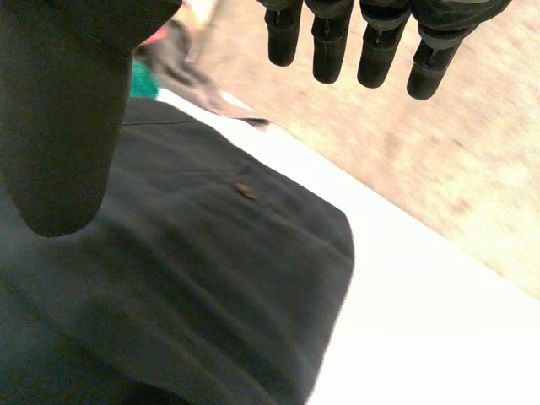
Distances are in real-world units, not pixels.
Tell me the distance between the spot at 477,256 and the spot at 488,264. 2.4 cm.
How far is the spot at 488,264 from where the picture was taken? 64.6 cm.
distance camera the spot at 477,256 65.3 cm.
